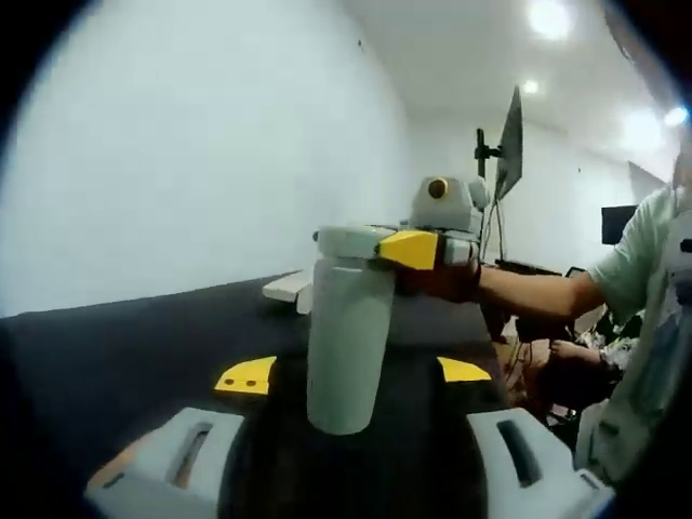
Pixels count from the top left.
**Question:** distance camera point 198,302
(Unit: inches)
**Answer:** 16.4 inches.

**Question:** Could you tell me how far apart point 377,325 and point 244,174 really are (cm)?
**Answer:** 66.7 centimeters.

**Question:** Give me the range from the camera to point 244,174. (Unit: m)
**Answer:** 0.622 meters.

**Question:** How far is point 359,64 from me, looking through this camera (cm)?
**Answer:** 112.6 centimeters.

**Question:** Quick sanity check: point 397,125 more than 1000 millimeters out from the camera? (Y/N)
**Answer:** Y.

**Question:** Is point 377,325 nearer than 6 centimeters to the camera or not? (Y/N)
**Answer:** N.

